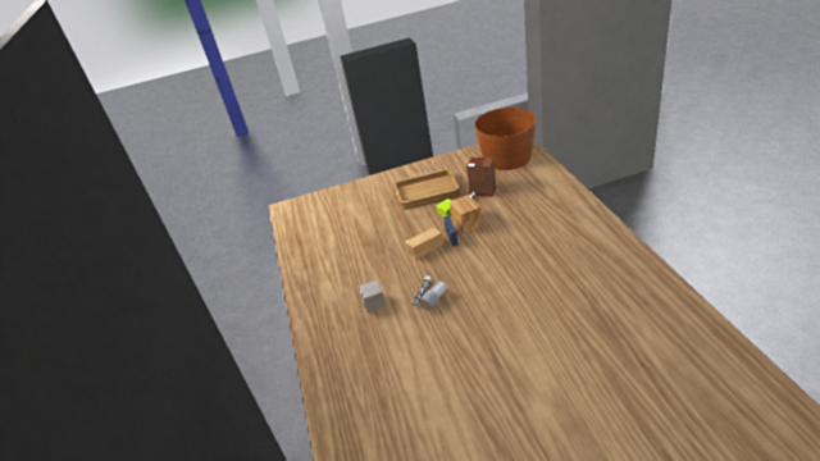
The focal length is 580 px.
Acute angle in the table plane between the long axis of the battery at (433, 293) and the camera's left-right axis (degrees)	51°
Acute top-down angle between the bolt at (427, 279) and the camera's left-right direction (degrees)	65°
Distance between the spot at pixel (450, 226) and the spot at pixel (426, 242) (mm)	59 millimetres
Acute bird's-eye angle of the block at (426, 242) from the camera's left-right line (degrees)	31°
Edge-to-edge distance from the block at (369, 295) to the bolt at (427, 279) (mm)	45 millimetres
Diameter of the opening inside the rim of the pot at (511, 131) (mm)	131 millimetres
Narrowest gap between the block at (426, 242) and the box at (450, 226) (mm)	15 millimetres
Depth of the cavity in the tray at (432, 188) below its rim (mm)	15 millimetres
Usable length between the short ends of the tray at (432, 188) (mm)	122 millimetres
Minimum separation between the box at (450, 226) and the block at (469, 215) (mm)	14 millimetres
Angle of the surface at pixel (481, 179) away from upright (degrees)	0°
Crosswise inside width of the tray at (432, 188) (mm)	82 millimetres
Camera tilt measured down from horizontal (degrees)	37°
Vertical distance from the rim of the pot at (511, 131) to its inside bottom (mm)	85 millimetres
